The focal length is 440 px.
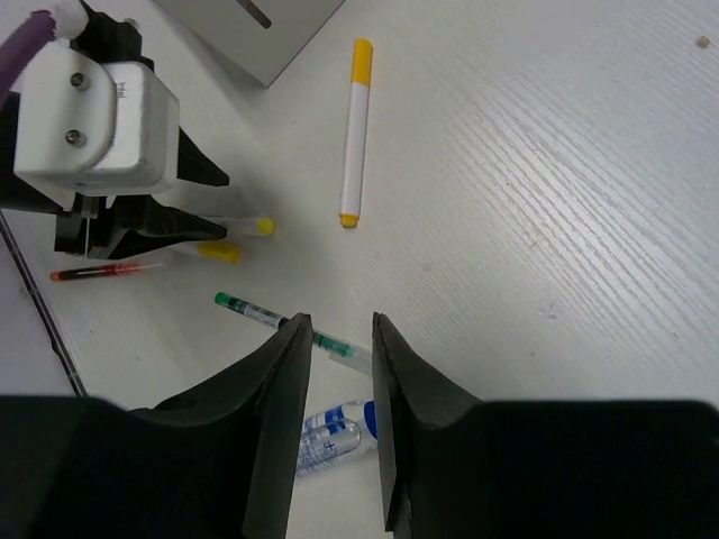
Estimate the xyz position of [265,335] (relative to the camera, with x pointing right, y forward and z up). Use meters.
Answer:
(-0.066, 0.309, -0.041)

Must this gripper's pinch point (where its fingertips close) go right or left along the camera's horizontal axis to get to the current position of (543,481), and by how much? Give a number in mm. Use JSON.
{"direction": "right", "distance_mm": 19}

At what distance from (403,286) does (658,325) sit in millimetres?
135

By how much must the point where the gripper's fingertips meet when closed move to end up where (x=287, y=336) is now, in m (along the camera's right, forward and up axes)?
(-0.013, -0.030, 0.000)

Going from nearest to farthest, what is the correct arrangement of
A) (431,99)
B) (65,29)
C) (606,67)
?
(65,29) < (606,67) < (431,99)

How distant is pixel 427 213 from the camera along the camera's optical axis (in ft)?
0.881

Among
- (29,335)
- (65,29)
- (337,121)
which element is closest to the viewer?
(65,29)

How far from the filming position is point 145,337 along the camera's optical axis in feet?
1.161

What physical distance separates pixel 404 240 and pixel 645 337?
5.44 inches

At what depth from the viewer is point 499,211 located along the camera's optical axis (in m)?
0.252

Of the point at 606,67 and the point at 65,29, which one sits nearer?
the point at 65,29

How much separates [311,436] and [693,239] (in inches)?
9.49

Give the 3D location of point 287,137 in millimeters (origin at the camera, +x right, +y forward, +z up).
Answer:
(-52, 312, 99)

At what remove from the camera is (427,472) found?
0.053m

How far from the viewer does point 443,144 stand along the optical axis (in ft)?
0.876

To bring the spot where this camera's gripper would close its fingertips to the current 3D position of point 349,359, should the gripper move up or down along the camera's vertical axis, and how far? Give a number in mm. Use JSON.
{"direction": "down", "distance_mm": 37}

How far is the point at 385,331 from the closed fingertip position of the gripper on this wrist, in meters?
0.028

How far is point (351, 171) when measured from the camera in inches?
11.25

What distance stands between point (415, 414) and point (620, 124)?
0.232 metres

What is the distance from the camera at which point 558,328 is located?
0.773 ft

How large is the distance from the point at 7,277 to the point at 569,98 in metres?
0.506

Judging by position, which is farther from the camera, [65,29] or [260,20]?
[260,20]

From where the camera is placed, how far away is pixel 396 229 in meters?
0.276

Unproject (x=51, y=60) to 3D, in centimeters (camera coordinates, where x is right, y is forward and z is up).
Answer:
(-10.1, 14.2, 7.1)

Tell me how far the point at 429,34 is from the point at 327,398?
9.49 inches

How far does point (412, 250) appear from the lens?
0.270 meters

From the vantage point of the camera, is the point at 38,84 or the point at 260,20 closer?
the point at 38,84
